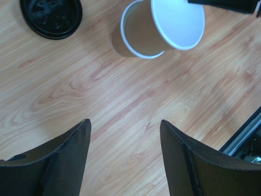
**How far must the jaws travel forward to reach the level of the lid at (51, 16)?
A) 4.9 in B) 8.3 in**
B)

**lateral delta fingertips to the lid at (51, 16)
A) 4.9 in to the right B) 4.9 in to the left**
B)

